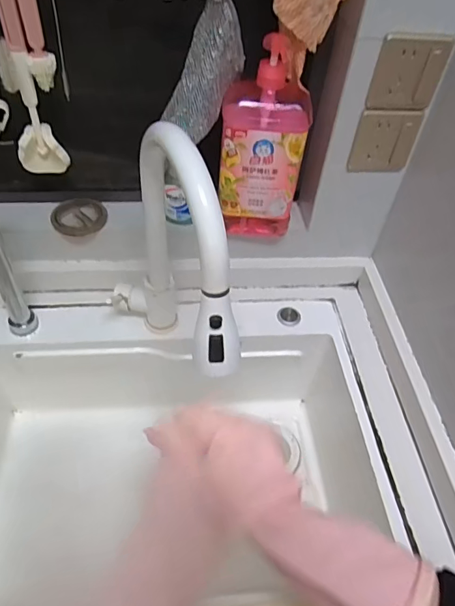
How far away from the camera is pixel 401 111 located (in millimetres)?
605

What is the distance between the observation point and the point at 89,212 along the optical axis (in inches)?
28.45

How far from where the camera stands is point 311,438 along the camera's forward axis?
0.86 meters

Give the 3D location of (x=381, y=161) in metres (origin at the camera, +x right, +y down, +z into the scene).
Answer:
(0.219, -0.201, 0.661)

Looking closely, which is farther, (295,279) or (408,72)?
(295,279)

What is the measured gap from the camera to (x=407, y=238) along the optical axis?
740 mm

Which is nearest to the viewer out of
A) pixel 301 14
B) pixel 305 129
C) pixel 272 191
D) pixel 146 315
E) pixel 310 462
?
pixel 301 14

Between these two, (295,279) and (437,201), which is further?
(295,279)

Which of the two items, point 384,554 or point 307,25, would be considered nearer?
point 384,554

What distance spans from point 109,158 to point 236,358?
0.44m

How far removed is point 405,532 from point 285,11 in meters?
0.64

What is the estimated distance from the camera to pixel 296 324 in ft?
2.56

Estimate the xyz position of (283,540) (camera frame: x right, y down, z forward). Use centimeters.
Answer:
(4.3, 18.1, 35.3)

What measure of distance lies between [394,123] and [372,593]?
0.54 m

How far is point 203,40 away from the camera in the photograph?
0.57m

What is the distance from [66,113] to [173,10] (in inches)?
8.36

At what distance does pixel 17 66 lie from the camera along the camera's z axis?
0.56 m

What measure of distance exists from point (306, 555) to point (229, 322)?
0.21 m

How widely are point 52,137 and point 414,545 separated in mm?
697

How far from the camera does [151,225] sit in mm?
594

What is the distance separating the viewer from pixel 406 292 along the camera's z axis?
2.500 ft

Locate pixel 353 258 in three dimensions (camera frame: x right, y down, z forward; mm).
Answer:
(223, -79, 818)

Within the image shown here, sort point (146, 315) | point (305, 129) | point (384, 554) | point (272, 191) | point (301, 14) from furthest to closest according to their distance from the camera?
point (146, 315)
point (272, 191)
point (305, 129)
point (301, 14)
point (384, 554)
